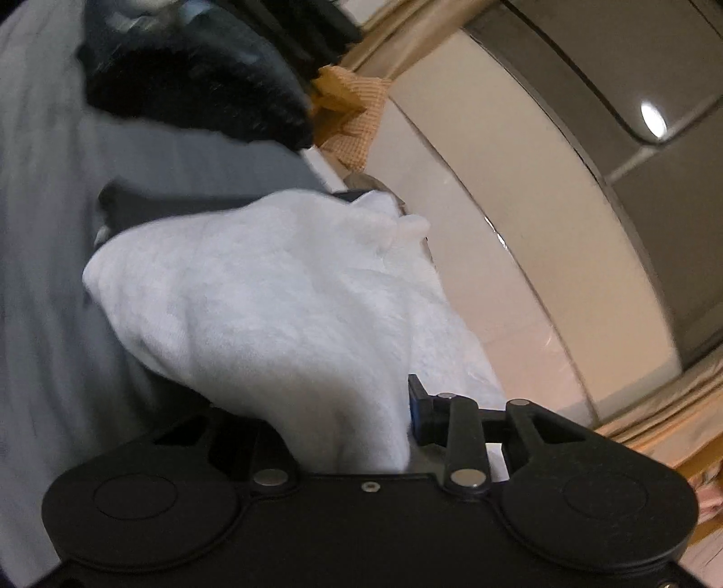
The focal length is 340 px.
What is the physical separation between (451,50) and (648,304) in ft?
3.59

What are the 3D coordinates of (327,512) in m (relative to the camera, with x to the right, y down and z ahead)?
(-0.008, 0.038, 0.050)

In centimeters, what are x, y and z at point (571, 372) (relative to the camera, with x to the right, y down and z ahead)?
(70.3, 26.5, 101.3)

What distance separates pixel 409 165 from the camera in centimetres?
107.1

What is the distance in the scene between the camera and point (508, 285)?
104.2 cm

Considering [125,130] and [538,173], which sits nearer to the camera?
[125,130]

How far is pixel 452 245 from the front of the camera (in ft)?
3.56

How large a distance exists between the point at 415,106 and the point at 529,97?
1.276ft

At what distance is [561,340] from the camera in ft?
3.31

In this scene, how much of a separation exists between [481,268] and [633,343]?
0.62m

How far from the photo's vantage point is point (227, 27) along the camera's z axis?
191 millimetres

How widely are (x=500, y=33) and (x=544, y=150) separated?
51.5cm

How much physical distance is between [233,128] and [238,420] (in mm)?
290

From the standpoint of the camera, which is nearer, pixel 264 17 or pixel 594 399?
pixel 264 17

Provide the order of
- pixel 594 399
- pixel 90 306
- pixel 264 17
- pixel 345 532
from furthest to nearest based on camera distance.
pixel 594 399, pixel 264 17, pixel 90 306, pixel 345 532

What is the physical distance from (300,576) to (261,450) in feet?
0.12

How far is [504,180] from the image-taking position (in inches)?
37.98

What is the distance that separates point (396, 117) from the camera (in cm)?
104.4

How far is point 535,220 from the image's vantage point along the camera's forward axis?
95.6cm

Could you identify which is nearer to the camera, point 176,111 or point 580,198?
point 176,111

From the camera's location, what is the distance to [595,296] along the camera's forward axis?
0.92 meters

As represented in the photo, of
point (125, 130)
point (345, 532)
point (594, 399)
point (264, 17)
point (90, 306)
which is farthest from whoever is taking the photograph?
point (594, 399)

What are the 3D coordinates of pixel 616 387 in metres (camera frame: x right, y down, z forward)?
(0.878, 0.326, 0.941)
